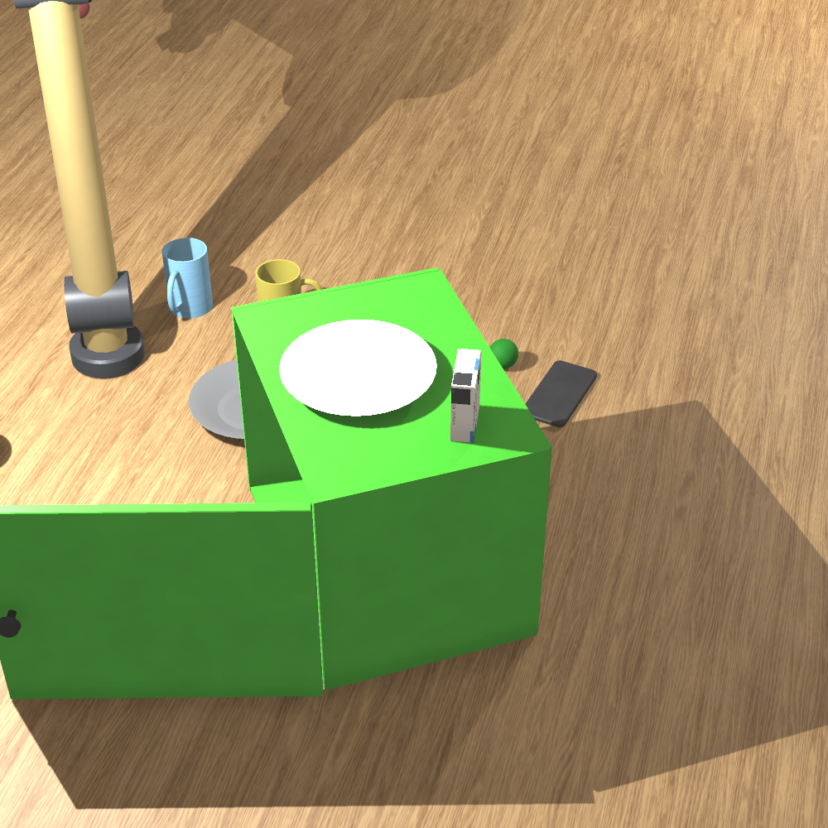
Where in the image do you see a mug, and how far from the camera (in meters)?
[187, 277], 2.399 meters

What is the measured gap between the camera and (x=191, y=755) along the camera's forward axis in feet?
5.801

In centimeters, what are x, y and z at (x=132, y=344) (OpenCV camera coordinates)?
(-44.3, -11.0, 233.8)

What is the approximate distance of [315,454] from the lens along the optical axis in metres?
1.704

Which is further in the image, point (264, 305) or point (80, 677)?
point (264, 305)

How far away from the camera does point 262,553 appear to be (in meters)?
1.674

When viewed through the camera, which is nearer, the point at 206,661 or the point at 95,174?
the point at 206,661

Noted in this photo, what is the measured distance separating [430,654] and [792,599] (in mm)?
492

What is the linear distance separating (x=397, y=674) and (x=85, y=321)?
2.570ft

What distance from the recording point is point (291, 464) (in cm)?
212.0

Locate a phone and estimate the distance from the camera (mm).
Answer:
[560,392], 2285 mm

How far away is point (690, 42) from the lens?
3236 mm

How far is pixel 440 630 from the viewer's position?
1.845 meters

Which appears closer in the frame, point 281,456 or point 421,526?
point 421,526

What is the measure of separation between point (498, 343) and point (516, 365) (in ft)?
0.180

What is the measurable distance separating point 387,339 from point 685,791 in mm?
649

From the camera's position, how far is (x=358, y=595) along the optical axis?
1.756 meters

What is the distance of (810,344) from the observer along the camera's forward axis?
2.394 meters

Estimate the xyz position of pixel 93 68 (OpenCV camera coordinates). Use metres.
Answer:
(-0.679, -0.733, 3.145)
